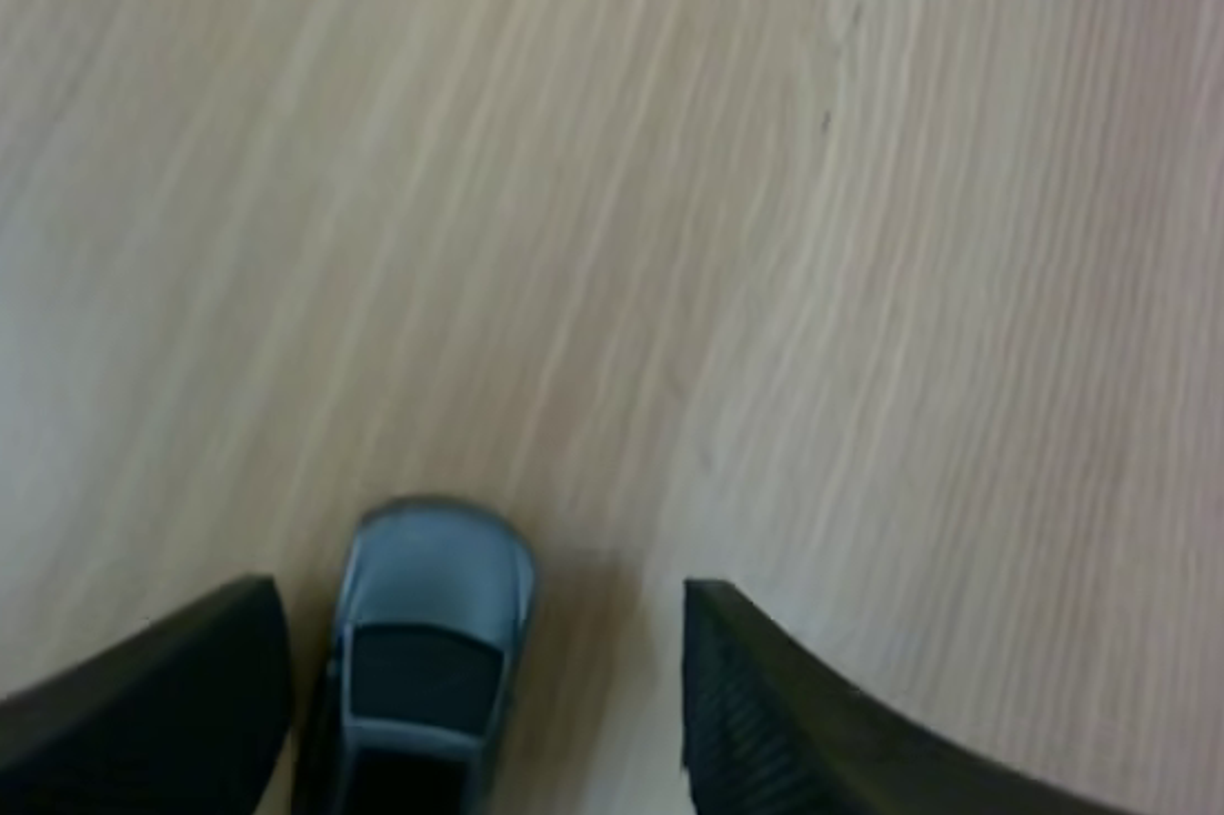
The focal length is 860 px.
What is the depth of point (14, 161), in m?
0.125
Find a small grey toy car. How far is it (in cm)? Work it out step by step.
Position in the image: (438, 582)
Endpoints: (319, 688), (502, 724)
Size in pixels = √((502 − 319)² + (724 − 688)²) = 187 px
Actual size ≈ 2.4 cm
Distance = focal length × actual size ÷ size in pixels = 860 × 2.4 ÷ 187 = 11.0 cm
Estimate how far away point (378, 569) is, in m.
0.115
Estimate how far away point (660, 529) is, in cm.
13.8
